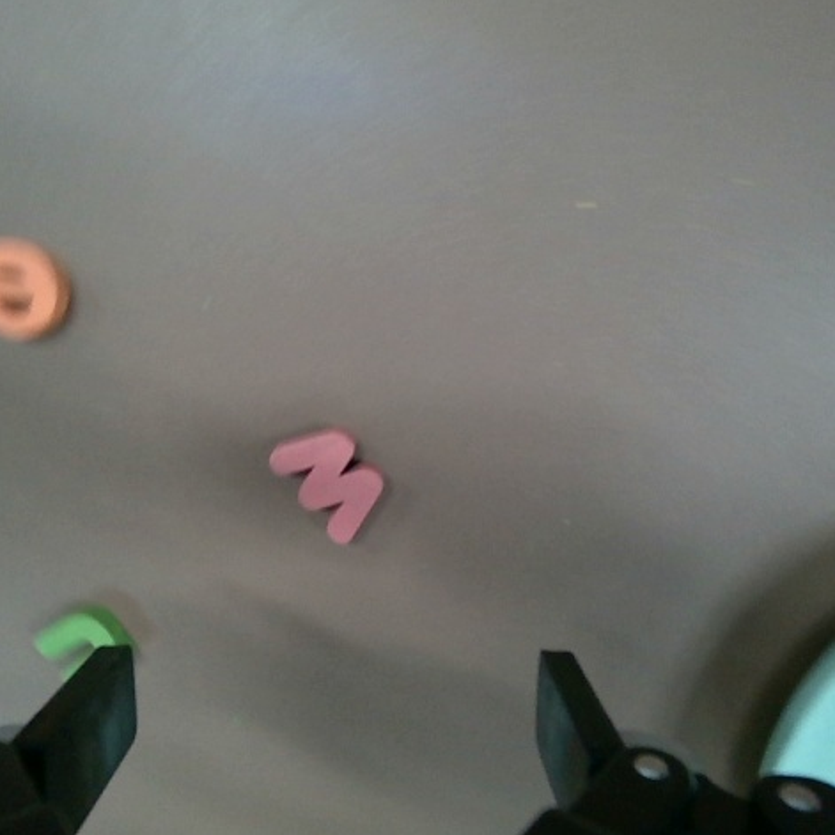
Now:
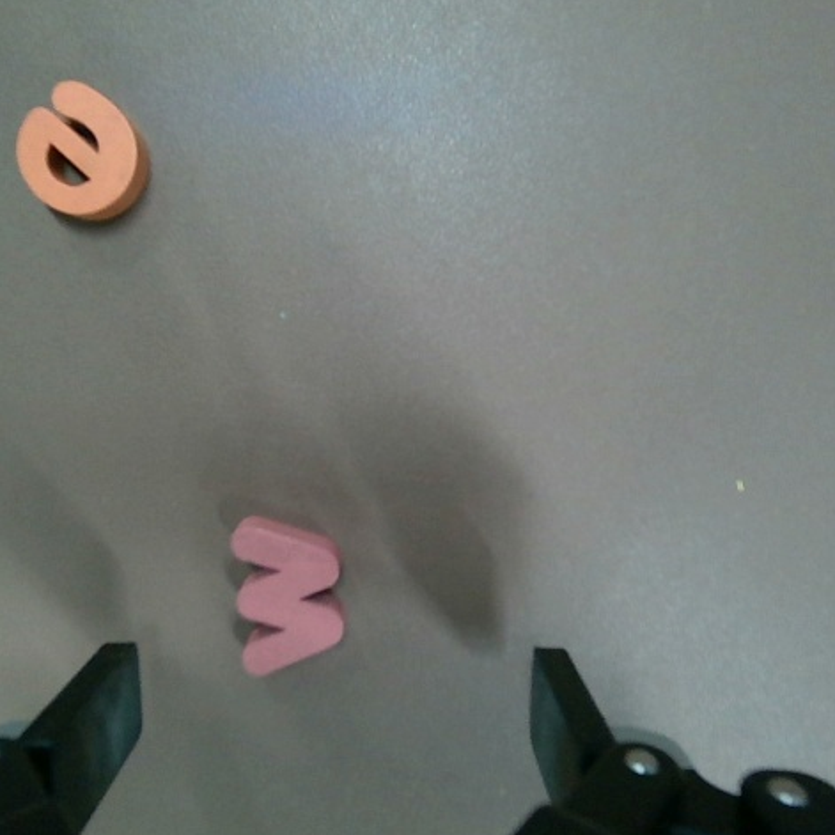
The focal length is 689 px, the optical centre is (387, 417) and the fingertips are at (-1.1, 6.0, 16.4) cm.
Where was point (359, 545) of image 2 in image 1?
[359, 418]
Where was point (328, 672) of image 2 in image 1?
[395, 513]
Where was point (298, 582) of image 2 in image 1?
[331, 465]
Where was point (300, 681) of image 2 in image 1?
[382, 530]
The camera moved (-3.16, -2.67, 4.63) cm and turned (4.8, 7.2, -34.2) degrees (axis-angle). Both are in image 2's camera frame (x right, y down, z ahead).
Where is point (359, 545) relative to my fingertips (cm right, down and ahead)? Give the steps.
Same point in image 1: (359, 418)
Lens distortion: small
Without the rotation = (359, 418) rotated by (-4.8, -7.2, 34.2) degrees = (264, 431)
Disparity in y = 431 - 545 = -114 px
Pixels from centre = 431 - 417 = 14 px
Depth = (focal length × move down - pixels from centre × move ahead) / disparity = (689 × (-2.67) - 14 × 4.63) / (-114) = (-1839.63 - 64.82) / (-114) = -1904.45 / (-114) = 16.7 cm
Right of the camera = (x - centre x) × depth / focal length = (359 - 387) × 16.7 / 689 = -0.7 cm
Down from the camera = (y - centre y) × depth / focal length = (545 - 417) × 16.7 / 689 = 3.1 cm
From the fingertips = (right, down, depth) - fingertips = (-0.7, 3.1, 16.7) - (-1.1, 6.0, 16.4) = (0.4, -2.9, 0.3) cm
Is that point where the fingertips would close? no
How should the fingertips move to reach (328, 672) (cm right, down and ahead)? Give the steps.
Same point in image 1: (395, 513)
Lens distortion: small
Without the rotation = (395, 513) rotated by (-4.8, -7.2, 34.2) degrees = (239, 533)
Disparity in y = 533 - 672 = -139 px
Pixels from centre = 533 - 417 = 116 px
Depth = (focal length × move down - pixels from centre × move ahead) / disparity = (689 × (-2.67) - 116 × 4.63) / (-139) = (-1839.63 - 537.08) / (-139) = -2376.71 / (-139) = 17.1 cm
Right of the camera = (x - centre x) × depth / focal length = (328 - 387) × 17.1 / 689 = -1.5 cm
Down from the camera = (y - centre y) × depth / focal length = (672 - 417) × 17.1 / 689 = 6.3 cm
From the fingertips = (right, down, depth) - fingertips = (-1.5, 6.3, 17.1) - (-1.1, 6.0, 16.4) = (-0.4, 0.3, 0.7) cm
Is that point where the fingertips would close? maybe
